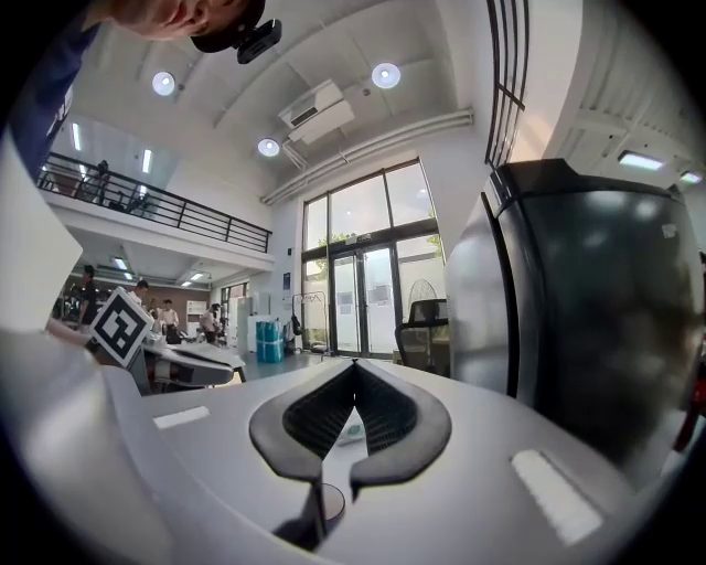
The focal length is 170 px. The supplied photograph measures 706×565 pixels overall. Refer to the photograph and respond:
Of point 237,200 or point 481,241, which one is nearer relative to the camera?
point 481,241

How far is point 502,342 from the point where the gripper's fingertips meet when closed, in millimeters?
130

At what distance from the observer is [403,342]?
99.1 centimetres

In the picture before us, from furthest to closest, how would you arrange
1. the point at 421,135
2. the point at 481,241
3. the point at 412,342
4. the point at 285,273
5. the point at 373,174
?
the point at 285,273 → the point at 373,174 → the point at 421,135 → the point at 412,342 → the point at 481,241

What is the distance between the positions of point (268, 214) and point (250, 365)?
4.541 m

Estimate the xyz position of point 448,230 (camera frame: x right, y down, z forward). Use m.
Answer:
(1.626, -0.859, 2.646)

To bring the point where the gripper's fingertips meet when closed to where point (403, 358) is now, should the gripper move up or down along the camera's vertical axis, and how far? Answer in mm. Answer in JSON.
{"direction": "down", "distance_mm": 437}

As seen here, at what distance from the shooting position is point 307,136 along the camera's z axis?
10.343 feet

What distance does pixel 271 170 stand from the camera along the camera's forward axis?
183.30 inches

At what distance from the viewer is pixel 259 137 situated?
3427 mm

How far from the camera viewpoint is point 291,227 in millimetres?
4481

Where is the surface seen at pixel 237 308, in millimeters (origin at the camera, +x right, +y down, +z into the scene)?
(-3744, 936, 4603)

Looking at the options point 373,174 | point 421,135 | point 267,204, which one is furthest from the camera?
point 267,204

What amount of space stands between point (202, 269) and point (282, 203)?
11.394ft

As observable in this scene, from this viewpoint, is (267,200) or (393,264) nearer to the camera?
(393,264)

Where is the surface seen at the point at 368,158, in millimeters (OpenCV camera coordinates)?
(325, -2967, 3566)

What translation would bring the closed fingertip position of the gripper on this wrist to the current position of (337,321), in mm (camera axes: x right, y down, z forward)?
(-430, 945, 3695)

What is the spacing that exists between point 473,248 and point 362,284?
345.2 centimetres

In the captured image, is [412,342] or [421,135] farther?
[421,135]

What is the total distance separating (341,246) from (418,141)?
3097 mm

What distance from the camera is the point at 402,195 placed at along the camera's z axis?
3.408 metres

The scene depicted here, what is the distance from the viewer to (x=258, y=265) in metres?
4.354

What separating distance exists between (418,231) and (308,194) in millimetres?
3374

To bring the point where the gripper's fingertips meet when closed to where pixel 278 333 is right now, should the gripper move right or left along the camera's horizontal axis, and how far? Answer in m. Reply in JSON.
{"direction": "left", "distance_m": 1.667}

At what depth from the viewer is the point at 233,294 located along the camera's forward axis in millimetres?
6234

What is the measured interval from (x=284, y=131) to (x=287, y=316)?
194.68 inches

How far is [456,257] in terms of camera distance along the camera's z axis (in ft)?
0.840
